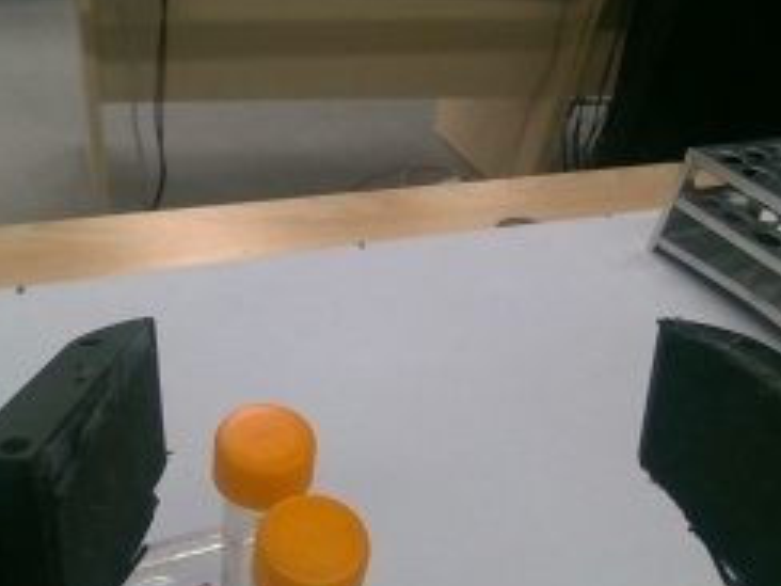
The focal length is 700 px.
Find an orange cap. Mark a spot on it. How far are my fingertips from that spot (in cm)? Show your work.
Where the fingertips would meet: pixel (394, 364), depth: about 11.2 cm
Orange cap: pixel (312, 552), depth: about 12.3 cm
Forward = object depth - fingertip depth = 12.3 - 11.2 = 1.1 cm
Right of the fingertips: about -1.3 cm
Down from the fingertips: about 3.3 cm
Total distance = sqrt(forward^2 + right^2 + down^2) = sqrt(1.1^2 + (-1.3)^2 + 3.3^2) = 3.7 cm
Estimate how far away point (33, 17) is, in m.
2.89
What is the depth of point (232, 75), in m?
1.46
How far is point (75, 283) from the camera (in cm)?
37.4
